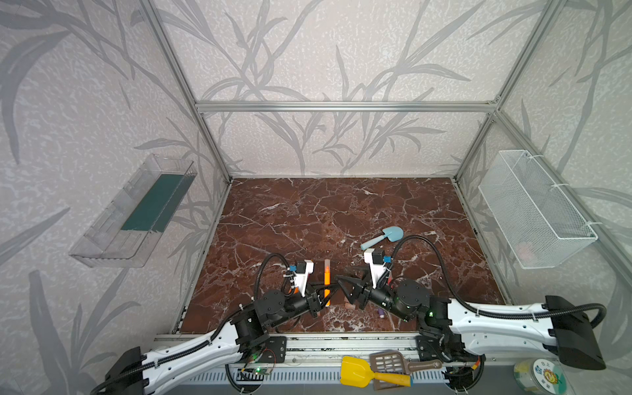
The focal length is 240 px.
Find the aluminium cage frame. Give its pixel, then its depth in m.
(277, 338), 0.767 m
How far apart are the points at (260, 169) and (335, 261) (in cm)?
63.1
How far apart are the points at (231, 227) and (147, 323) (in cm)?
42.2
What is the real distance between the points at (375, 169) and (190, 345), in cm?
101.5
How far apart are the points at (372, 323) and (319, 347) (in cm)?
18.9
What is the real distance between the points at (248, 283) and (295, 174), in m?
0.586
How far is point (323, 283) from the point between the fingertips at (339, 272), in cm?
7.3
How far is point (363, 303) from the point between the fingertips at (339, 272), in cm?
10.9
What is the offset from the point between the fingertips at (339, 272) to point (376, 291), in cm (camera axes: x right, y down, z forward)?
8.8, 2.8, -6.6
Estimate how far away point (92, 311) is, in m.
0.580
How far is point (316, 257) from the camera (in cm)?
95.8
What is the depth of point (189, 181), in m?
0.754
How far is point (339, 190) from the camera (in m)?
1.190
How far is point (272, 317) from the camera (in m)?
0.588
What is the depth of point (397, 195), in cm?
117.5
